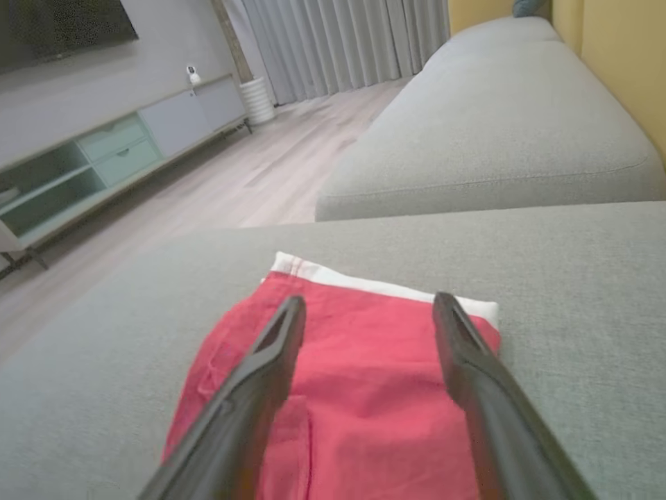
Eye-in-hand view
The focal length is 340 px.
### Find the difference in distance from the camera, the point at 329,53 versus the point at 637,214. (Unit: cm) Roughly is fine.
Estimated 337 cm.

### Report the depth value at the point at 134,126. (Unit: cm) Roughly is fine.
It's roughly 229 cm from the lens.

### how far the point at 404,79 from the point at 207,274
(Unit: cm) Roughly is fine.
Around 358 cm.

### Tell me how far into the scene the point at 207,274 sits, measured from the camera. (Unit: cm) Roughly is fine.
Estimated at 42 cm.

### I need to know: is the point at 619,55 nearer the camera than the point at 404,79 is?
yes

